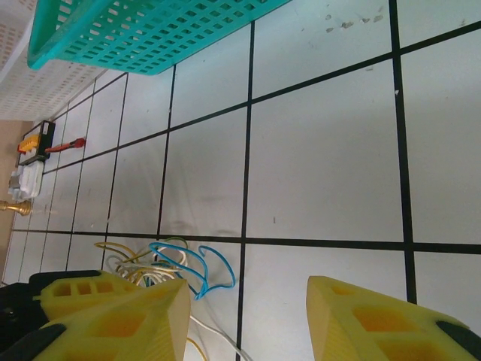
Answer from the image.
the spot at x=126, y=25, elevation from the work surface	7.2cm
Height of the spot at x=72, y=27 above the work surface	10.5cm
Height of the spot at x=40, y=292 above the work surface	9.5cm
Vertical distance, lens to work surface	15.7cm
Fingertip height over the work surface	8.0cm
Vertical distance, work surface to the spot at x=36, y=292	9.7cm
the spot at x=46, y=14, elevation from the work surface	10.0cm
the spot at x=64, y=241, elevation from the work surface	0.0cm
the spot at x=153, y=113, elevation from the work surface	0.0cm
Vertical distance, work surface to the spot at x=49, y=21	9.7cm
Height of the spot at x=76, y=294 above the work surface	7.8cm
